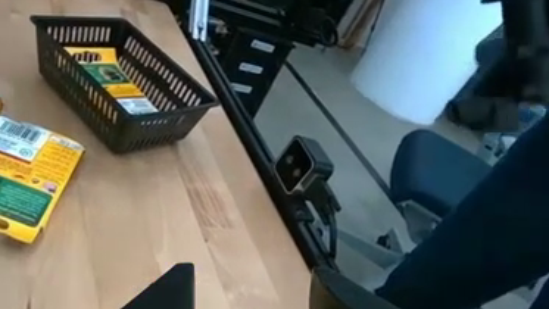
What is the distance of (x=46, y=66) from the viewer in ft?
1.470

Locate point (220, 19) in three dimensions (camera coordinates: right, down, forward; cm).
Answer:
(-9.9, -23.5, 85.9)

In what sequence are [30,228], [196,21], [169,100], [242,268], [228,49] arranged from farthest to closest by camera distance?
1. [228,49]
2. [196,21]
3. [169,100]
4. [242,268]
5. [30,228]

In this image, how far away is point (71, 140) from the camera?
383mm

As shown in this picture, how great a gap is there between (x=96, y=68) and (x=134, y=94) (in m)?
0.050

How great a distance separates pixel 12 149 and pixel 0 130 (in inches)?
0.95

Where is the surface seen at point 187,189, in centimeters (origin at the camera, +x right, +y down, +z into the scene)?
(-8.2, 3.2, 44.2)

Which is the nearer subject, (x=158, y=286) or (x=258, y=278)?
(x=158, y=286)

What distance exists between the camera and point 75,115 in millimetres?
441

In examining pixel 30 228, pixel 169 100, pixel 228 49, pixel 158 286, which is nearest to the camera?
pixel 158 286

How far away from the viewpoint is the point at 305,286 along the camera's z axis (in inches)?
16.71

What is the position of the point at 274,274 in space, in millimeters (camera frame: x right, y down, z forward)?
(-1, 105, 415)

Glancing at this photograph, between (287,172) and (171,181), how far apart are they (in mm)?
121

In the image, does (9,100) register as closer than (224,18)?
Yes

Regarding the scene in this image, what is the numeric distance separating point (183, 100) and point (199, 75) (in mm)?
159

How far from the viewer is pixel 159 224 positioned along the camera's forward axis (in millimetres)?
388

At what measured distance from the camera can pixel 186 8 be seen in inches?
30.59

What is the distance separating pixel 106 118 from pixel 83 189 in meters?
0.073

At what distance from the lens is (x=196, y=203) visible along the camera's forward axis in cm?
43.2

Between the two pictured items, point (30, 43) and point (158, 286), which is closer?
point (158, 286)

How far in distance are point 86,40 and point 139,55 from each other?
57mm

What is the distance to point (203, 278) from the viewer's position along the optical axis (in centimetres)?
36.9

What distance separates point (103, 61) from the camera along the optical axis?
509 mm
